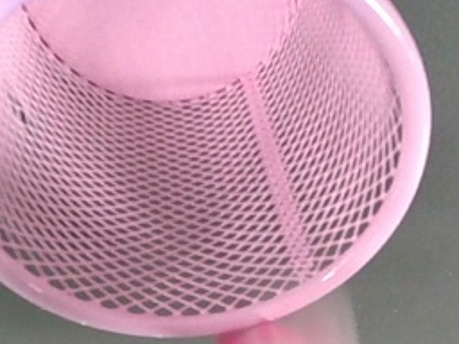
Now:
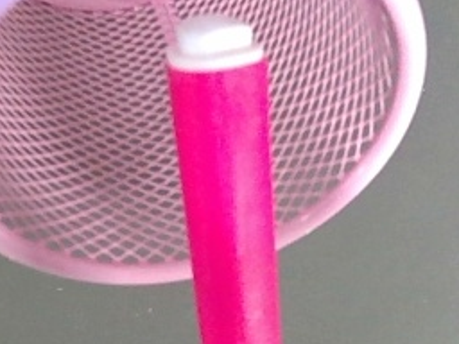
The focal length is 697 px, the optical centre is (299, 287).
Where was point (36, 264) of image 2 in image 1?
[98, 323]
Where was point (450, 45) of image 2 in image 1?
out of view
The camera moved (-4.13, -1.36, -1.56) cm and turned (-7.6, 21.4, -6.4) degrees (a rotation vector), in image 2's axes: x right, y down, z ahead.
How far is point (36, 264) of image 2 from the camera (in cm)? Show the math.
Same point in image 1: (98, 323)
Lens distortion: small
Corrected for the turn = (98, 323) rotated by (7.6, -21.4, 6.4) degrees = (-235, 183)
Disparity in x = -235 - 36 = -271 px
Pixels from centre = -235 - 299 = -534 px
Depth = (focal length × move right - pixels from centre × move ahead) / disparity = (697 × (-4.13) - (-534) × (-1.56)) / (-271) = (-2878.61 - 833.04) / (-271) = -3711.65 / (-271) = 13.7 cm
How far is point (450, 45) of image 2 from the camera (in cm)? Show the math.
Same point in image 1: out of view, so can't triangulate
Depth ≈ 26.4 cm
